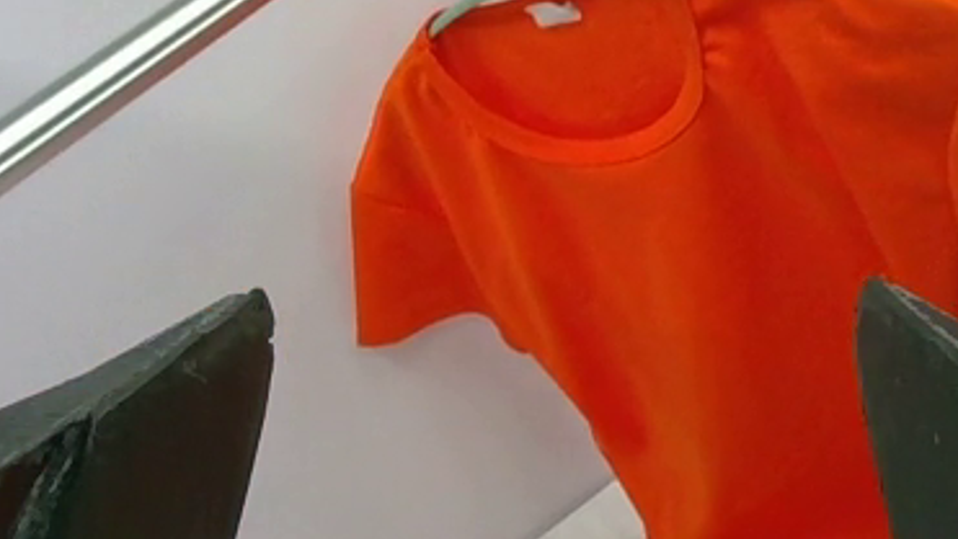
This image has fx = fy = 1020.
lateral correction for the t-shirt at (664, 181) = Right: 4.9 centimeters
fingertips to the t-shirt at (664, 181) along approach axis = 24.9 centimeters
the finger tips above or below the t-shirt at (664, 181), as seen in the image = Below
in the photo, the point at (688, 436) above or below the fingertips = Below
